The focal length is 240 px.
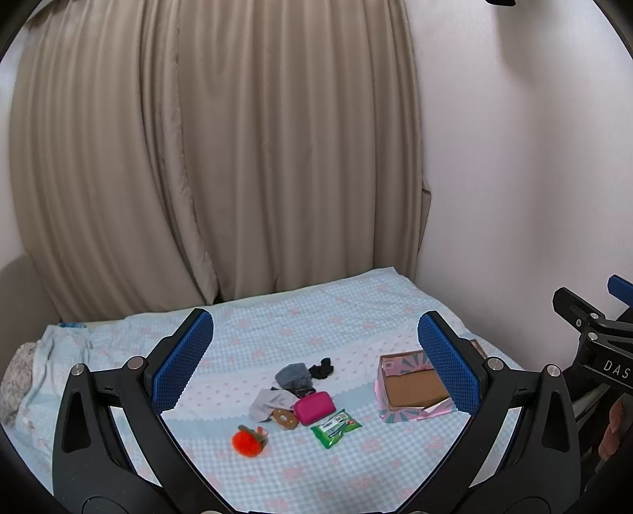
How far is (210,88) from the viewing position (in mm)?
798

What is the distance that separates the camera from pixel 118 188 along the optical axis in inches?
29.38

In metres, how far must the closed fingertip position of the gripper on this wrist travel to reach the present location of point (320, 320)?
0.878

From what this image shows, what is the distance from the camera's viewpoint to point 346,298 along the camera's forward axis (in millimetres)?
1070

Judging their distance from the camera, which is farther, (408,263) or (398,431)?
(408,263)

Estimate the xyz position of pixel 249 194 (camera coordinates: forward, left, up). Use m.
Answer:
(0.944, 0.267, 0.201)

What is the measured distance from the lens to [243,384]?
0.680 meters

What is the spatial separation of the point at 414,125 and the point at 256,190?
0.814 metres

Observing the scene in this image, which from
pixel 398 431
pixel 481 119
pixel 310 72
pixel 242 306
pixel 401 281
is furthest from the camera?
pixel 401 281

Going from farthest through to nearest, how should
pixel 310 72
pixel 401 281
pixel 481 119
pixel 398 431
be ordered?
1. pixel 401 281
2. pixel 310 72
3. pixel 481 119
4. pixel 398 431

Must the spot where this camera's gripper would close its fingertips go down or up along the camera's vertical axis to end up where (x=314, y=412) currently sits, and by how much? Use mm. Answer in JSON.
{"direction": "down", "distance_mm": 428}

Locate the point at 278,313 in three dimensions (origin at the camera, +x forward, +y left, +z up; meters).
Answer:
(0.980, 0.158, -0.288)

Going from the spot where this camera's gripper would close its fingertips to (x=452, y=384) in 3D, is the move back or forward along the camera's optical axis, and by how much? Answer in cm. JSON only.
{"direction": "back", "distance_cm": 5.7}

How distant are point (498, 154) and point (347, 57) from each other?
0.745 m

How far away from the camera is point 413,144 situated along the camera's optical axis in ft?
3.514

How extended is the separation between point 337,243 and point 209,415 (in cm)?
91.2

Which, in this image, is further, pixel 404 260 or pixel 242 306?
pixel 404 260

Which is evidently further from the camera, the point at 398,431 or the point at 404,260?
the point at 404,260

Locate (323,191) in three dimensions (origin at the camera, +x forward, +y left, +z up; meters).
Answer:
(1.058, -0.030, 0.230)

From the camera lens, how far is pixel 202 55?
2.313 ft

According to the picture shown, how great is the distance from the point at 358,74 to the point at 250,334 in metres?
1.181

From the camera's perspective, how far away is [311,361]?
770 millimetres

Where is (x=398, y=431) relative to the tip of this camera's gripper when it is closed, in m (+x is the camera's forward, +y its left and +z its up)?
(0.348, -0.220, -0.464)

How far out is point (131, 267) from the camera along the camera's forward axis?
86.3 cm

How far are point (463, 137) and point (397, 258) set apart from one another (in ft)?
2.544

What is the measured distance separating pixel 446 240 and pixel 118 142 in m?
1.539

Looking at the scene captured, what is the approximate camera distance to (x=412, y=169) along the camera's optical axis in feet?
3.684
